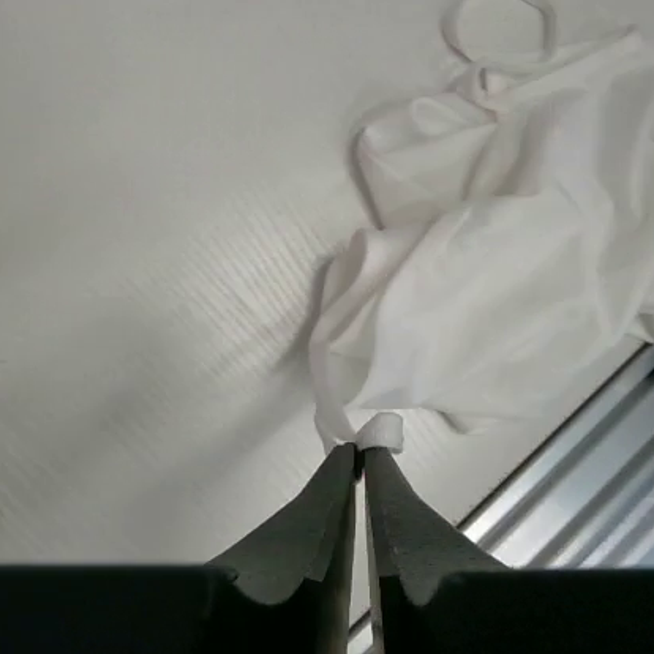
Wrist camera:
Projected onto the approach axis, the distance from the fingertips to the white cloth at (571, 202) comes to 7 inches.
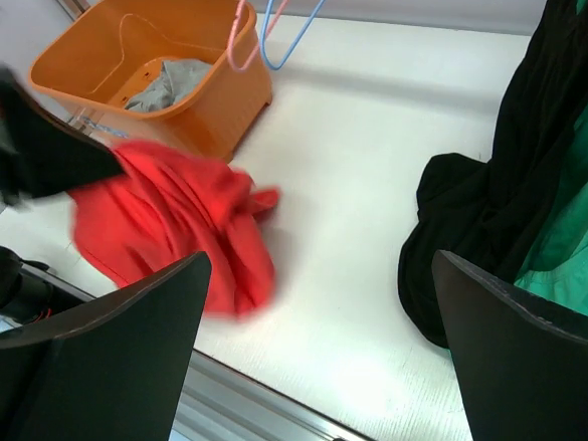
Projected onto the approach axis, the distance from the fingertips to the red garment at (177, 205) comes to 7 inches.
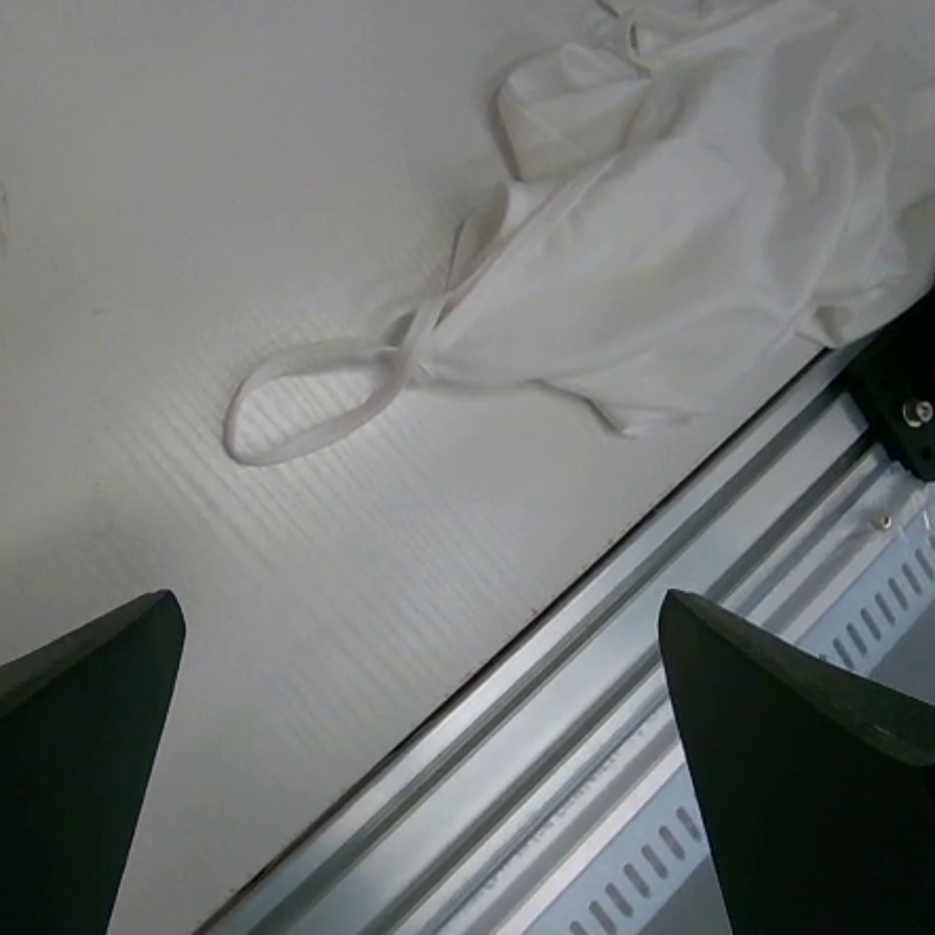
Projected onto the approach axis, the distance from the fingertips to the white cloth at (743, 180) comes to 9 inches.
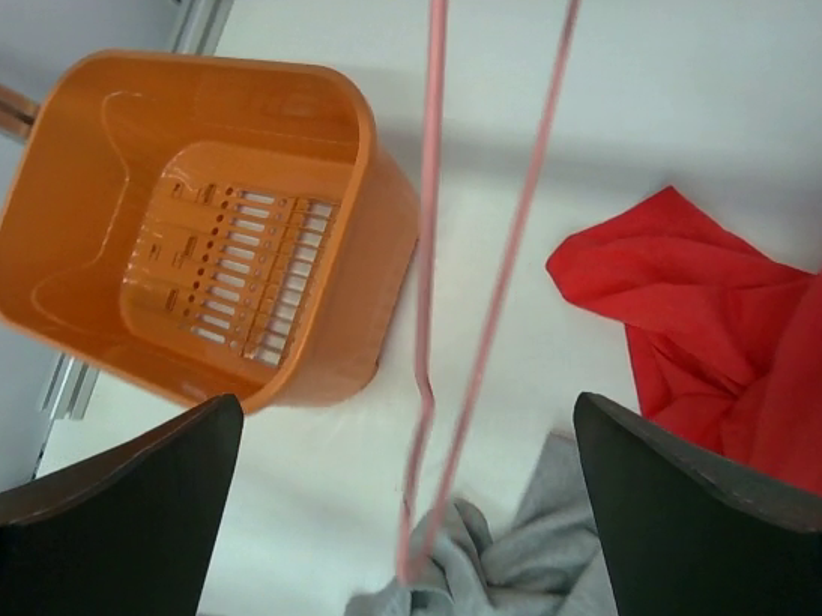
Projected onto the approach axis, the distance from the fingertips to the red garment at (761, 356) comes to 7 inches.
